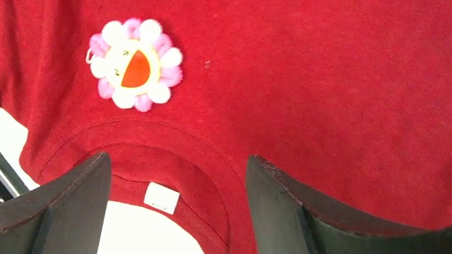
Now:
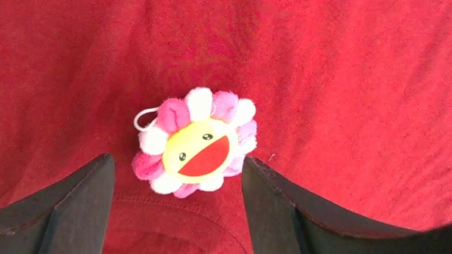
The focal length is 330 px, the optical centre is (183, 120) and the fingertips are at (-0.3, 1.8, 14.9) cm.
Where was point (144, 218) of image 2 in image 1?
[125, 133]
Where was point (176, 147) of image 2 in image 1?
[110, 66]
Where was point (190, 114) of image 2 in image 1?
[105, 40]
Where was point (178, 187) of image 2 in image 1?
[134, 101]
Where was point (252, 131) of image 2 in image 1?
[167, 43]
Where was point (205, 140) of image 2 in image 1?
[125, 56]
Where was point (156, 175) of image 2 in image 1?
[110, 92]
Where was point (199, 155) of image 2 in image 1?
[128, 69]
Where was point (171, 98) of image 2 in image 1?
[94, 34]
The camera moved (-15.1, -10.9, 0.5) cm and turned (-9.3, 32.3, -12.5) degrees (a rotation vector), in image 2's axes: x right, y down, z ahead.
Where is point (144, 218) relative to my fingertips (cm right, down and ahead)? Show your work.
Match in image 1: (125, 133)
Lens distortion: small
With the camera's turn undone = (125, 133) rotated by (9.3, -32.3, 12.5) degrees = (-113, 30)
Shift in x = -113 - 144 = -257 px
Pixels from centre = -113 - 183 = -296 px
Depth = (focal length * move right - pixels from centre * move ahead) / shift = (330 * (-15.1) - (-296) * 0.5) / (-257) = (-4983 - (-148)) / (-257) = -4835 / (-257) = 18.8 cm
Right of the camera = (x - centre x) * depth / focal length = (144 - 183) * 18.8 / 330 = -2.2 cm
Down from the camera = (y - centre y) * depth / focal length = (218 - 120) * 18.8 / 330 = 5.6 cm
Offset = (right, down, depth) - fingertips = (-2.2, 5.6, 18.8) - (-0.3, 1.8, 14.9) = (-1.9, 3.8, 3.9) cm
Between the fingers? no
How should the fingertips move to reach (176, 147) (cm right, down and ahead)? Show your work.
Match in image 1: (110, 66)
Lens distortion: small
With the camera's turn undone = (110, 66) rotated by (9.3, -32.3, 12.5) degrees = (-125, -71)
Shift in x = -125 - 176 = -301 px
Pixels from centre = -125 - 183 = -308 px
Depth = (focal length * move right - pixels from centre * move ahead) / shift = (330 * (-15.1) - (-308) * 0.5) / (-301) = (-4983 - (-154)) / (-301) = -4829 / (-301) = 16.0 cm
Right of the camera = (x - centre x) * depth / focal length = (176 - 183) * 16.0 / 330 = -0.3 cm
Down from the camera = (y - centre y) * depth / focal length = (147 - 120) * 16.0 / 330 = 1.3 cm
Offset = (right, down, depth) - fingertips = (-0.3, 1.3, 16.0) - (-0.3, 1.8, 14.9) = (0.0, -0.5, 1.1) cm
Between the fingers? maybe
